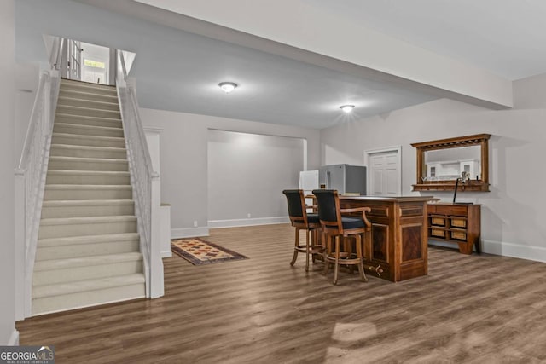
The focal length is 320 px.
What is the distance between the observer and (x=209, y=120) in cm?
755

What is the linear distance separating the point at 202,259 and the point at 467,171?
4862 mm

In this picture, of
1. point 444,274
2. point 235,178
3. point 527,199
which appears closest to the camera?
point 444,274

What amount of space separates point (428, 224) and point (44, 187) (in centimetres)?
596

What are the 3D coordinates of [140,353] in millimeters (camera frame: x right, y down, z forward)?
(-883, 1141, 2117)

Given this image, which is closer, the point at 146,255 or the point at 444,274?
the point at 146,255

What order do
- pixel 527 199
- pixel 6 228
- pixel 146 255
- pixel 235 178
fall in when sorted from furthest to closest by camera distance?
pixel 235 178 > pixel 527 199 > pixel 146 255 > pixel 6 228

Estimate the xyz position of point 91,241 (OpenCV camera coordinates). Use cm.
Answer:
(-189, 62, 332)

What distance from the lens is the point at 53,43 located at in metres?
5.40

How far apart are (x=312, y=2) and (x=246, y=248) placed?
411 centimetres

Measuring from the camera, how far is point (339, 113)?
733 cm

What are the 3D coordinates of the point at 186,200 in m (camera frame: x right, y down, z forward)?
(-1.95, 0.42, 7.18)

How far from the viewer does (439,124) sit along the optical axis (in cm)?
623

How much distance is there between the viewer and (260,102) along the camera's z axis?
642cm

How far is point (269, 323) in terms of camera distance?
8.48ft

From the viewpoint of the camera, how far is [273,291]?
11.1ft

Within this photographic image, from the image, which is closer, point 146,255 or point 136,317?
point 136,317

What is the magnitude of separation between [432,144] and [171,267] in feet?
17.3

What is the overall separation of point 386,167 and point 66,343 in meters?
6.70

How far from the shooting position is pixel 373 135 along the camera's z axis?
25.0 feet

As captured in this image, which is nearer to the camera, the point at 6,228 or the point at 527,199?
the point at 6,228

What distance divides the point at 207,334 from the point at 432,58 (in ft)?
13.5

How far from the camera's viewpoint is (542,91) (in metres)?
4.86
